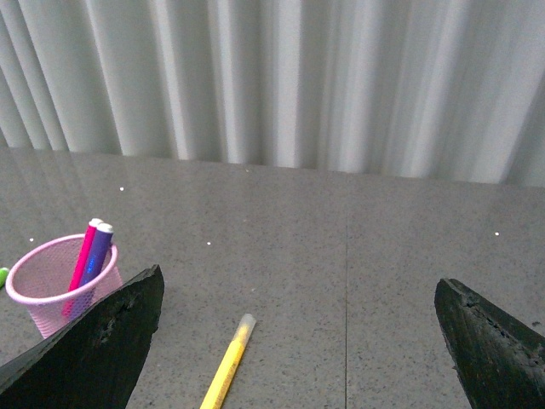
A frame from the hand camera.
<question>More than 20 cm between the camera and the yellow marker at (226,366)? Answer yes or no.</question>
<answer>Yes.</answer>
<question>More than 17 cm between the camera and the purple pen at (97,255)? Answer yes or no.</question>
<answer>Yes.</answer>
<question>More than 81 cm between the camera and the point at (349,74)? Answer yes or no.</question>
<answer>No.</answer>
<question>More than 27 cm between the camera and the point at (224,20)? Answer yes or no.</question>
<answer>Yes.</answer>
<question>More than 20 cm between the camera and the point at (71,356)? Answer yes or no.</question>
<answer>No.</answer>
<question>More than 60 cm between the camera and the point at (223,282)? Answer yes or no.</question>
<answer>No.</answer>
